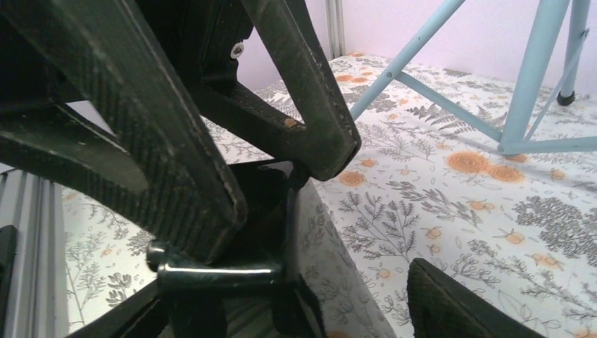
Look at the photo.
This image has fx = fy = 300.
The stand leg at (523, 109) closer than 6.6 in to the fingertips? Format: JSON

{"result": false}

